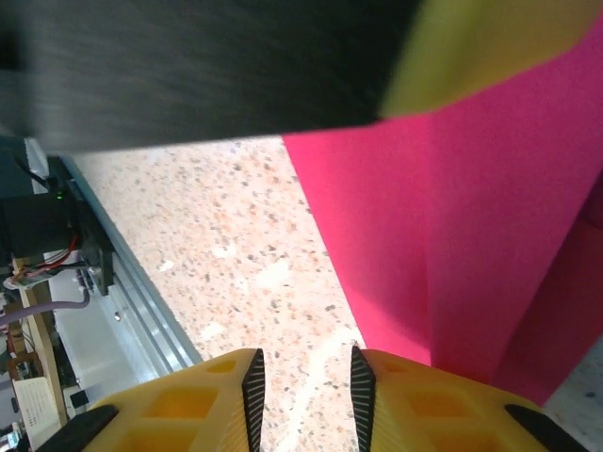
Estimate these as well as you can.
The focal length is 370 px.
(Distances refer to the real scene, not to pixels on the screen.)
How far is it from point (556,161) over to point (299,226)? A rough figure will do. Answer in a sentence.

The straight-line distance between point (556,161) and point (299,226) is 8 cm.

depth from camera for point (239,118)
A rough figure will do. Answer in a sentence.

The distance between the lens and point (239,118) is 3 cm.

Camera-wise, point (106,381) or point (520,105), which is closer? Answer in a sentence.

When point (106,381) and point (520,105) are compared by distance to the camera, the closer is point (520,105).

